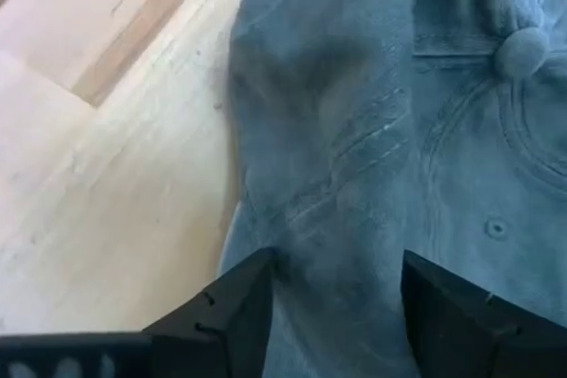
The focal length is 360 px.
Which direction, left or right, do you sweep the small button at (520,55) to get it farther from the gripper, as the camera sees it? right
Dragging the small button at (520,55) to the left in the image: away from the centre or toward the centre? toward the centre
